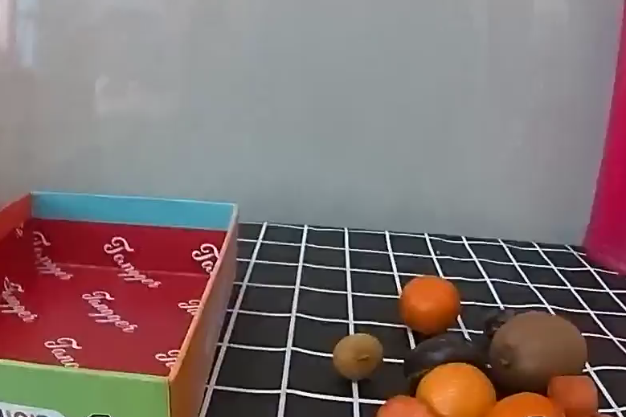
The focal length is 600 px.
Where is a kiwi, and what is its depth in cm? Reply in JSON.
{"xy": [358, 354], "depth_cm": 32.7}
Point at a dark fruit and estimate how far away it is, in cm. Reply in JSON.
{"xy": [438, 351], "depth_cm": 30.8}
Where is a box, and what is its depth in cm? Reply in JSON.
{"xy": [71, 307], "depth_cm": 38.1}
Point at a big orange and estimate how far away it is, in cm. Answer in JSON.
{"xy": [456, 390], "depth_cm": 27.7}
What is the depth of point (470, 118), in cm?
59.0
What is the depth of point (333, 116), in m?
0.592
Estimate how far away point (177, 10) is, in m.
0.553
